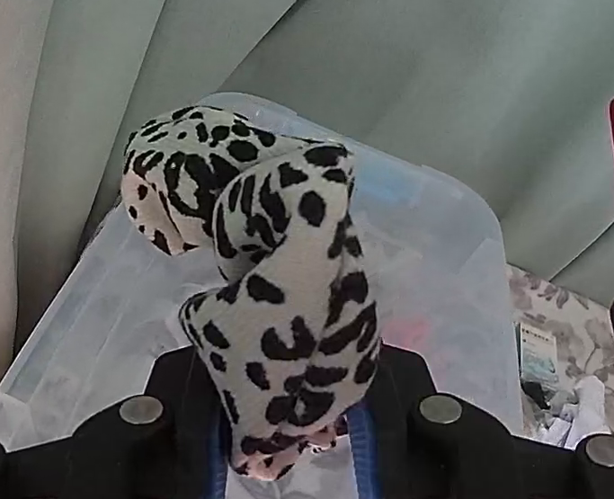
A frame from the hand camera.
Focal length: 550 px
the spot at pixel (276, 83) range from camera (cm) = 43.1
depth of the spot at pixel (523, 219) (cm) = 51.2
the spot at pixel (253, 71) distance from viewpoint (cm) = 42.5
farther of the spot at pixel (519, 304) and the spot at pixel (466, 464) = spot at pixel (519, 304)
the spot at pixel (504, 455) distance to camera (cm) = 7.2
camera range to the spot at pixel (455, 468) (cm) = 7.1
